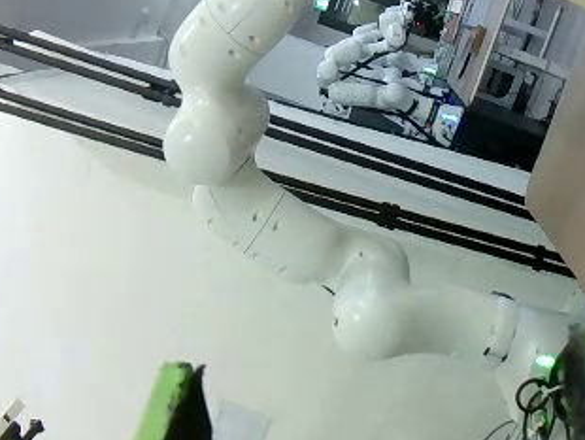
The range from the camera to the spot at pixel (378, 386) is 210 cm.
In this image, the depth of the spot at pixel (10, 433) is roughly 64 cm.
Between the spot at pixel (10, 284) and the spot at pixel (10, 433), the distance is 158 cm.
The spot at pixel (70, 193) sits 198 cm from the camera.
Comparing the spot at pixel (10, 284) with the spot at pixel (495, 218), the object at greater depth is the spot at pixel (10, 284).
